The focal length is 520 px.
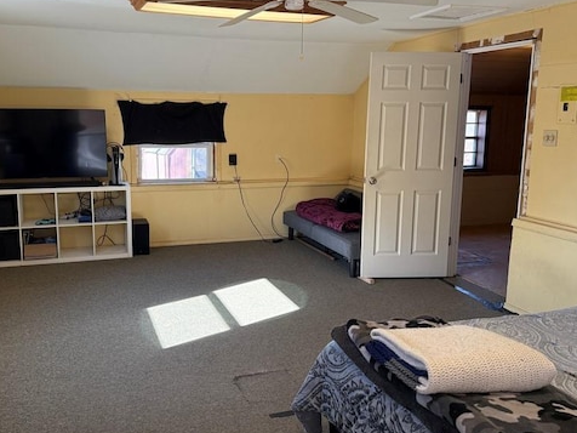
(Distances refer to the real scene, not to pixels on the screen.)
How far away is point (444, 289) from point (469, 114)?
11.3 feet

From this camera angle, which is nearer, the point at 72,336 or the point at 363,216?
the point at 72,336

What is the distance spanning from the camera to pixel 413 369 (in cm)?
173

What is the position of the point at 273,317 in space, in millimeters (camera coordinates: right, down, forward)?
(-116, 739, 3889)

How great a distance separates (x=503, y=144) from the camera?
7.39 meters

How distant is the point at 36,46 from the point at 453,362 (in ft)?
14.8

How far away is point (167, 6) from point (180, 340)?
226cm

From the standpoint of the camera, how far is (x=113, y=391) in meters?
2.80

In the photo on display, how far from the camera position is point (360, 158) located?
630 cm

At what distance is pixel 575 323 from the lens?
255 cm

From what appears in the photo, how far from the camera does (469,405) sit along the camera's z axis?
1.60 meters

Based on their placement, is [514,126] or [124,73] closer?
[124,73]

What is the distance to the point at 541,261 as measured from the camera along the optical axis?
3895 millimetres

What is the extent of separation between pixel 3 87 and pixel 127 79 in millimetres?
1224

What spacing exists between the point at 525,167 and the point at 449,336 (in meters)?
2.59

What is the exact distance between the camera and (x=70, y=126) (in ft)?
16.4

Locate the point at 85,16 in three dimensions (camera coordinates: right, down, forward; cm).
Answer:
(-157, -154, 389)

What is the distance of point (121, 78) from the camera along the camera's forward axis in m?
5.19

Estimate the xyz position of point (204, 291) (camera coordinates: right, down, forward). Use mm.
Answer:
(-711, 630, 4387)

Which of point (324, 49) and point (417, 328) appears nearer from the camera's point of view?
point (417, 328)

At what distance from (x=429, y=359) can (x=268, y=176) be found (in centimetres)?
462

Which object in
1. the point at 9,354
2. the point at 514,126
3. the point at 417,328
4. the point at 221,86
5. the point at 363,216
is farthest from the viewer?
the point at 514,126

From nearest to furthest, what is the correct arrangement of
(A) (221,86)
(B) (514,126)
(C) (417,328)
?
1. (C) (417,328)
2. (A) (221,86)
3. (B) (514,126)
